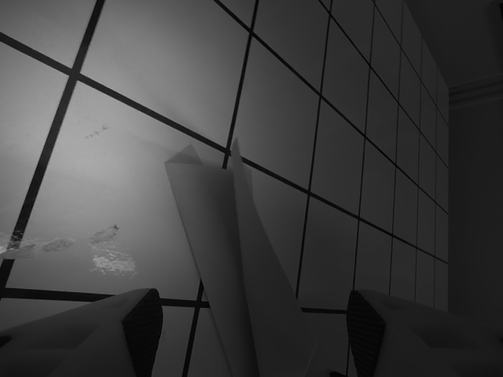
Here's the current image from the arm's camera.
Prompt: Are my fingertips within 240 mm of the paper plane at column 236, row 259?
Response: yes

